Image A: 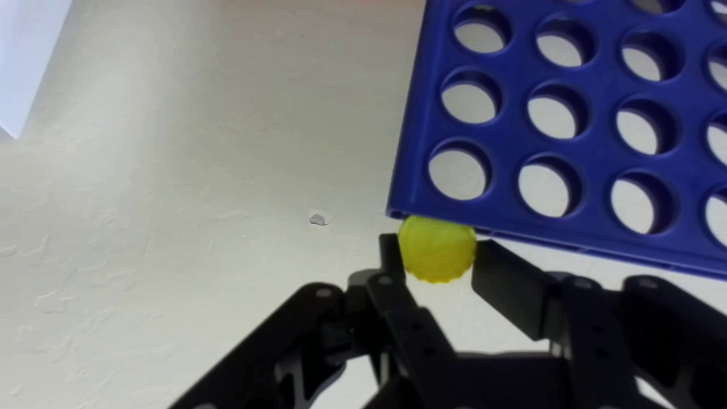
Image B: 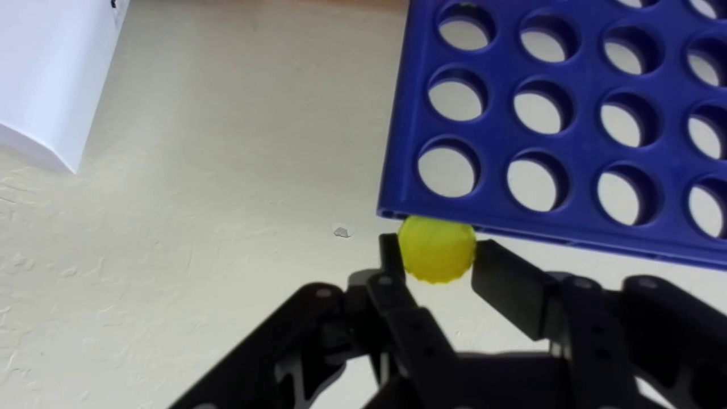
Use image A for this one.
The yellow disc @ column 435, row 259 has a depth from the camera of 16.1 cm.
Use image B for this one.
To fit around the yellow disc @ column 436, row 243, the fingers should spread 2.9 cm.
